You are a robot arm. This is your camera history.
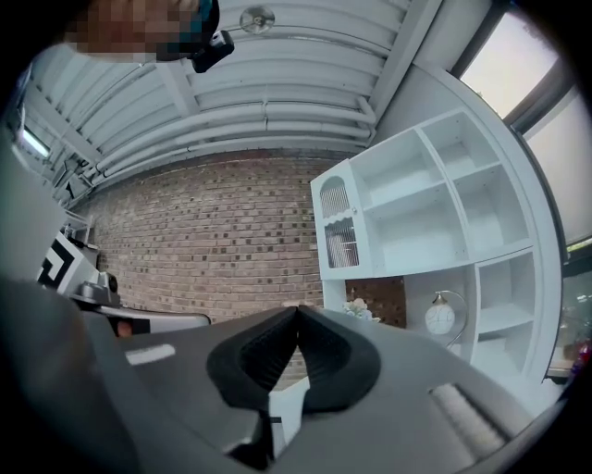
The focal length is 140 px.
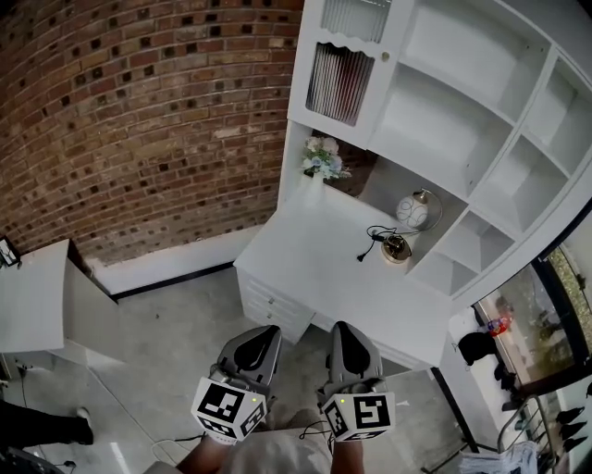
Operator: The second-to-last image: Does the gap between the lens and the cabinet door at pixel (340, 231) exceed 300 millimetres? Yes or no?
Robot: yes
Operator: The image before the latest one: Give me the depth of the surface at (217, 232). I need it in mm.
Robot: 1040 millimetres
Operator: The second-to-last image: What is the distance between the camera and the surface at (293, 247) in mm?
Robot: 1055 millimetres
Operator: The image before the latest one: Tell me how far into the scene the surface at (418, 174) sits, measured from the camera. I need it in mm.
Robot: 618 millimetres
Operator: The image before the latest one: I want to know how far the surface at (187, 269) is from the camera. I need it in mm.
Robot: 947 millimetres
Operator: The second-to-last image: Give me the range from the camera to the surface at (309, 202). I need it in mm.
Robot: 1169 millimetres
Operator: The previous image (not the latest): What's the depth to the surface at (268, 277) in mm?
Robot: 984 millimetres
